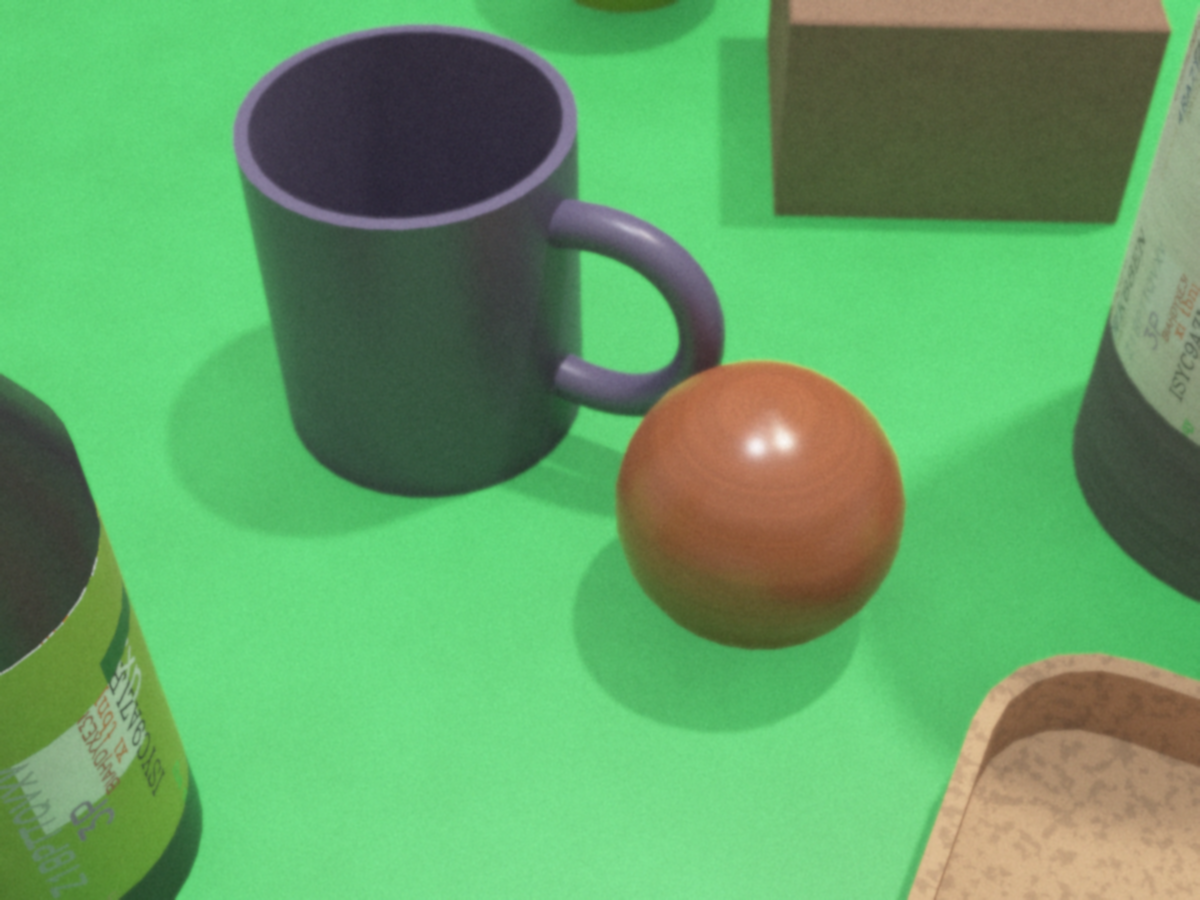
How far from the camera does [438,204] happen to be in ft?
1.253

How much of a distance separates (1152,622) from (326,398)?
0.178 metres

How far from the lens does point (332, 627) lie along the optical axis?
33.5cm

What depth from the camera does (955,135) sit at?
0.402m

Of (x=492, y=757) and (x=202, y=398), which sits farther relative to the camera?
(x=202, y=398)

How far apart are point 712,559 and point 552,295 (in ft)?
0.238

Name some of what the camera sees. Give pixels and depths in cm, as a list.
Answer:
- ball [760,505]: 29.1 cm
- mug [451,297]: 31.7 cm

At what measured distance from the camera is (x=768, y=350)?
390mm

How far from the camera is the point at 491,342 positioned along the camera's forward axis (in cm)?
33.0

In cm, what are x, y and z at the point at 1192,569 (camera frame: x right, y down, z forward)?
(12.1, 2.4, 33.3)

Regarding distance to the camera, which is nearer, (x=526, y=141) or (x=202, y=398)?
(x=526, y=141)

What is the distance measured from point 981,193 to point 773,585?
164 millimetres

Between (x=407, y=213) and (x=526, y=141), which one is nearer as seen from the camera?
(x=526, y=141)

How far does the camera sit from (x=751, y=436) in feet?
0.965

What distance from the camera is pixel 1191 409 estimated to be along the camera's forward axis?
0.311 metres

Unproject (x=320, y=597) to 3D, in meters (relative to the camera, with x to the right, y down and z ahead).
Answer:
(-0.059, 0.031, 0.340)

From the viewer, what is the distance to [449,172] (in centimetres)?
37.5

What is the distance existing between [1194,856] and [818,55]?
200mm
